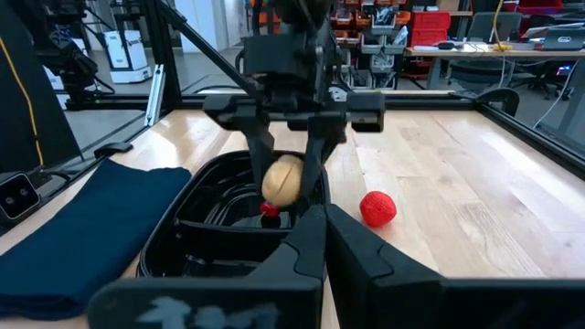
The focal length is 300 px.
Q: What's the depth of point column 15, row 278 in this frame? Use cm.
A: 25.7 cm
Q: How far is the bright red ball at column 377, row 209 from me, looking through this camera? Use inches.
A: 12.6 in
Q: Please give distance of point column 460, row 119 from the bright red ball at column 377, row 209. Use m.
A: 0.421 m
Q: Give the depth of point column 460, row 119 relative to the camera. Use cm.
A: 61.9 cm
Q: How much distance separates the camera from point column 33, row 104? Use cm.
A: 182.5 cm
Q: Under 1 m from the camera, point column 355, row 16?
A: no
